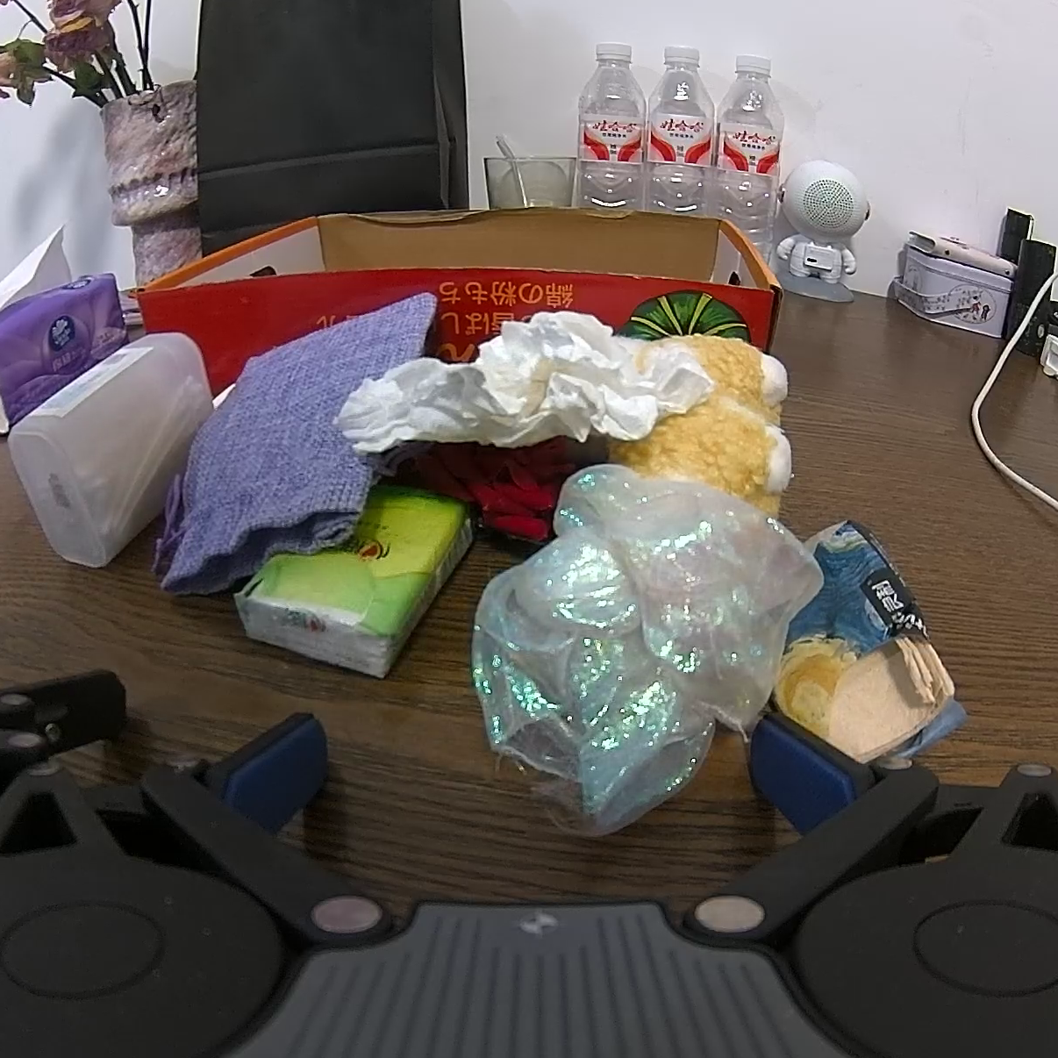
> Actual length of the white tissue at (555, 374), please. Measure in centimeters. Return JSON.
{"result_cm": 10.2}
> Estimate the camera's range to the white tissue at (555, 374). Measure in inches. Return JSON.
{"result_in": 6.4}
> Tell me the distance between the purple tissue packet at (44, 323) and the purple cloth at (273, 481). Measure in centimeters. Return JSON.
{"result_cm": 31.7}
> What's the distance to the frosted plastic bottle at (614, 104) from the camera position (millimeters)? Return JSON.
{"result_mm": 481}
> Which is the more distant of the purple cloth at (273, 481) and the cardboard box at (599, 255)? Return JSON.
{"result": "cardboard box"}
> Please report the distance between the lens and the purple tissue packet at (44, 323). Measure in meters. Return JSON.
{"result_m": 0.323}
